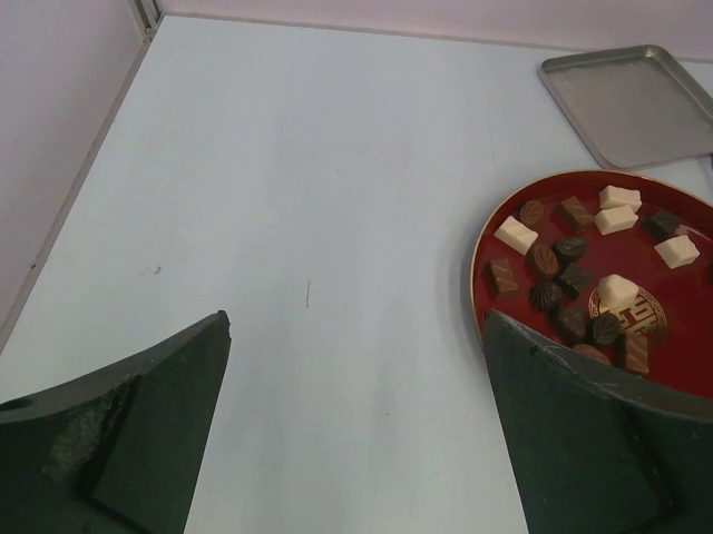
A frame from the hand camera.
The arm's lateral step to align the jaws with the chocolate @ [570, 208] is 21 cm right.
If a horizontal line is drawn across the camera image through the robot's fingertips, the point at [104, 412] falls below it.
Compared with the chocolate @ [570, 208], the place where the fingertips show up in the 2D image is lower.
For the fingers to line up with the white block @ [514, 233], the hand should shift 15 cm right.
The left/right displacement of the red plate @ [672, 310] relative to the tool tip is 29 cm right.
